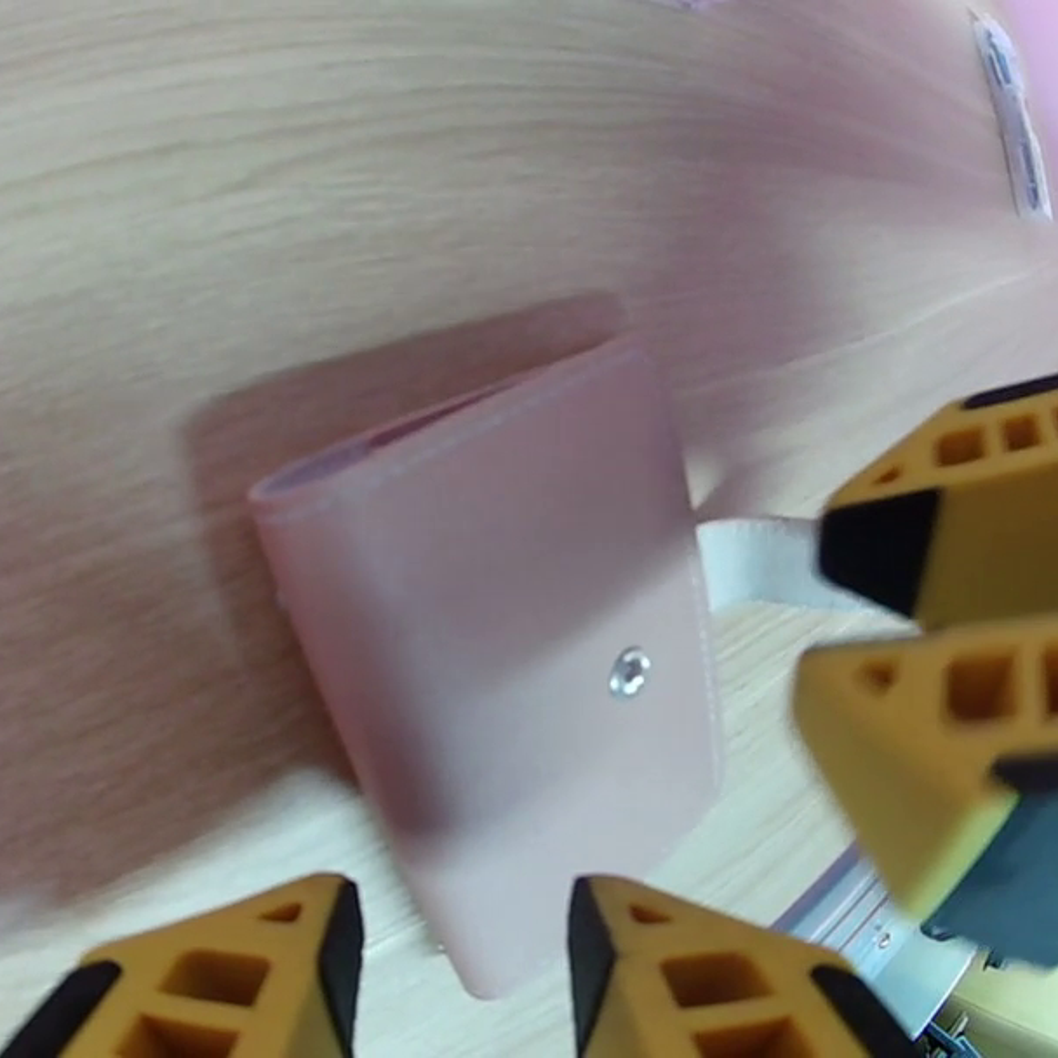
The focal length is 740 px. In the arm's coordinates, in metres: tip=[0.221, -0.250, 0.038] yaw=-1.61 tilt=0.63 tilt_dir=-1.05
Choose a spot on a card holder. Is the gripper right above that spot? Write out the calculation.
Card holder: at (484, 662)
Where the gripper would land: (409, 845)
Error right in the picture ≈ 0.010 m
Error up in the picture ≈ 0.029 m
Picture right, in the arm's axes = (cos(yaw), sin(yaw)) = (cos(-1.61), sin(-1.61)) = (-0.039, -0.999)
Picture up, in the arm's axes = (-sin(yaw), cos(yaw)) = (0.999, -0.039)
Move = error right * picture right + error up * picture up = 0.010 * (-0.039, -0.999) + 0.029 * (0.999, -0.039) = (0.029, -0.011) m
Goal = tip + move = (0.221, -0.250) + (0.029, -0.011) = (0.250, -0.261) m
Distance to move = sqrt(0.029^2 + (-0.011)^2) = 0.031 m
Lined up (within 0.02 m)? 0.031 >= 0.02, so no
